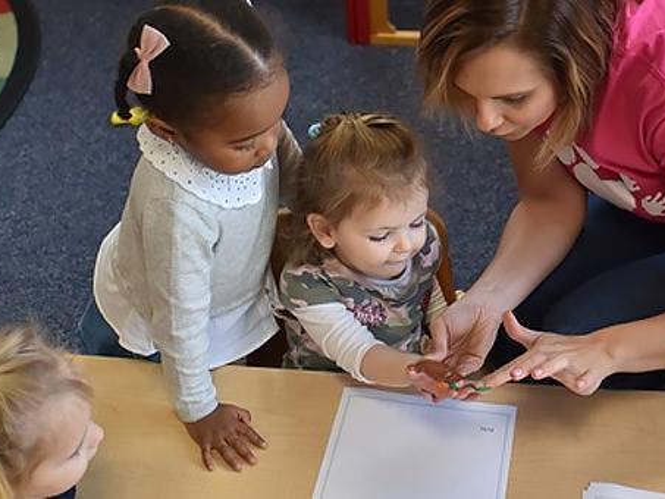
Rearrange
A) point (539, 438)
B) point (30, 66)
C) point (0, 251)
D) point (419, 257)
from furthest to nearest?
point (30, 66), point (0, 251), point (419, 257), point (539, 438)

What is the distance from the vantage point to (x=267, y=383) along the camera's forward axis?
1.14 m

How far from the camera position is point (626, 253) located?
1.44 meters

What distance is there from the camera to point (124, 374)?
116 centimetres

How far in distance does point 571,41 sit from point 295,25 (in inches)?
63.6

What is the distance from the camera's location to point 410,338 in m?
1.26

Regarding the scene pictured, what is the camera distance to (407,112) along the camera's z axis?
2.29 m

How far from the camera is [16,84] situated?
97.9 inches

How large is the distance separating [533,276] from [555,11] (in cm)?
39

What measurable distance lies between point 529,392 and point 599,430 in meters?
0.08

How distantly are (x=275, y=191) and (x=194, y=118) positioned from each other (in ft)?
0.65

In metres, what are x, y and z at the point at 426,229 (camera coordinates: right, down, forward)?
(0.10, -0.02, 1.23)

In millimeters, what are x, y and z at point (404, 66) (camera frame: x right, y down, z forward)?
(154, -390, 2446)

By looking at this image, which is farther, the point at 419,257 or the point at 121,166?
the point at 121,166

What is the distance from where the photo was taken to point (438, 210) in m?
2.04

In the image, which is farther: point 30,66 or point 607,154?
point 30,66

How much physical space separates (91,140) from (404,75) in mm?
663

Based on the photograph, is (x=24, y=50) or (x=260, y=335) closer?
(x=260, y=335)

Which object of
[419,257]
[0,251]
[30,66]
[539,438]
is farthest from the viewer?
[30,66]

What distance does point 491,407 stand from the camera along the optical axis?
109 centimetres

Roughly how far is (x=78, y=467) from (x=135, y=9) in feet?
6.45

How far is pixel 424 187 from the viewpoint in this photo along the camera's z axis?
1.14 metres

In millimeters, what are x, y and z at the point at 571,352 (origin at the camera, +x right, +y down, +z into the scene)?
(222, 96, 1065)
